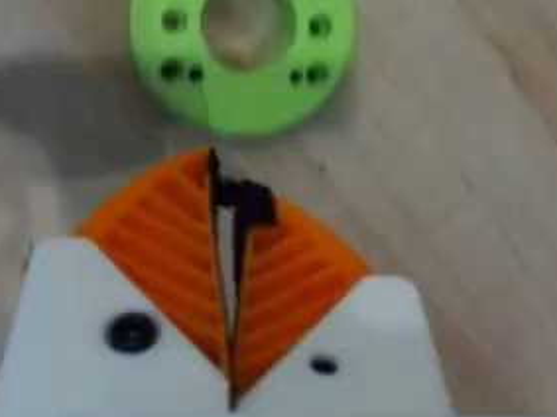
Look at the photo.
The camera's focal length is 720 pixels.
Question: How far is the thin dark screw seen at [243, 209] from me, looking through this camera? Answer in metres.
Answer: Roughly 0.18 m.

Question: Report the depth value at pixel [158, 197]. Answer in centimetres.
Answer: 18 cm or so.

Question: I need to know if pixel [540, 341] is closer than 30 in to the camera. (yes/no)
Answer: yes

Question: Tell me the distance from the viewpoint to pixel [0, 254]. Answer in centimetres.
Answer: That's 27 cm.

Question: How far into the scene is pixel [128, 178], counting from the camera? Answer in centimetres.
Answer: 28 cm.

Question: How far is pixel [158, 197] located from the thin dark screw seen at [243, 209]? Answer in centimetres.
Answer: Close to 2 cm.

